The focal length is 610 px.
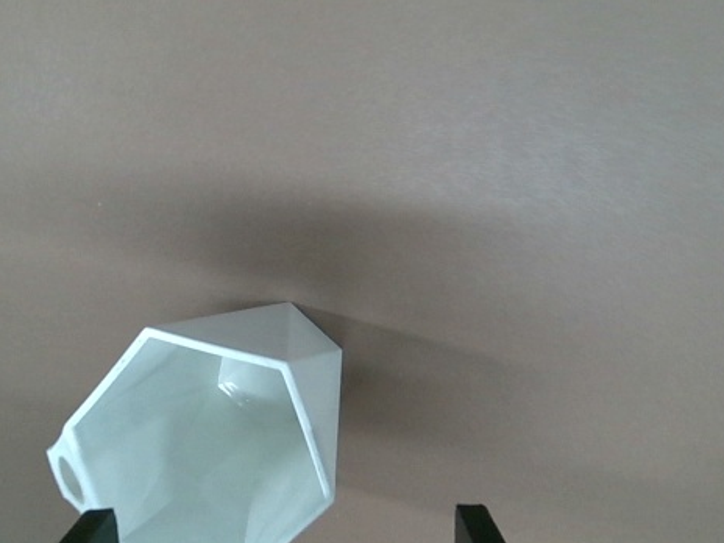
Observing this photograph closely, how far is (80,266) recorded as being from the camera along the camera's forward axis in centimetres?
27.9

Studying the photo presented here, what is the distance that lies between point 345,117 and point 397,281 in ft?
0.235

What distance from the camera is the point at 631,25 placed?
0.769 feet

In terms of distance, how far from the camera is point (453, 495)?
0.881 ft

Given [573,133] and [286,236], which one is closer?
[573,133]

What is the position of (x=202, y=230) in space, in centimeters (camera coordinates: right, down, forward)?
(-7.2, -1.8, 26.8)

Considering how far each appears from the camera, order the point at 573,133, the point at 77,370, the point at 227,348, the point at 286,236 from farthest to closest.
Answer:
the point at 77,370
the point at 286,236
the point at 573,133
the point at 227,348

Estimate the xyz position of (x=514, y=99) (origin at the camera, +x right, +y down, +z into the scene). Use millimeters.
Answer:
(59, -67, 244)

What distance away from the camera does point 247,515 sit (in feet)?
0.684

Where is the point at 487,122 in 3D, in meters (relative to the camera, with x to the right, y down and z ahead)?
(0.050, -0.059, 0.246)

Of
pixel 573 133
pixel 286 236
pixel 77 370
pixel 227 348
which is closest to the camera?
pixel 227 348

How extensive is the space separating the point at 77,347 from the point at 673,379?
0.878 feet

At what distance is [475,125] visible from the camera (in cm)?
24.7

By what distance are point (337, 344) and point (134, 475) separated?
0.332 ft

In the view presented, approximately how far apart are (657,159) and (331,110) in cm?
12.9

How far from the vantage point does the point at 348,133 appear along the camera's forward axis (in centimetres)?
25.4

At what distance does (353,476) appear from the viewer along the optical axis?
0.899ft

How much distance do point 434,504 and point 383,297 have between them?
98mm

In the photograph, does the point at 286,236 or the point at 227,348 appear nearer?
the point at 227,348

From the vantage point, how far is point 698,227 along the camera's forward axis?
241 mm

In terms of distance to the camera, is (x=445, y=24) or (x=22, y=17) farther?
(x=22, y=17)

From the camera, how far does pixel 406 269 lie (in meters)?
0.258

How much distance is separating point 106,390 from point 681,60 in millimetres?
236
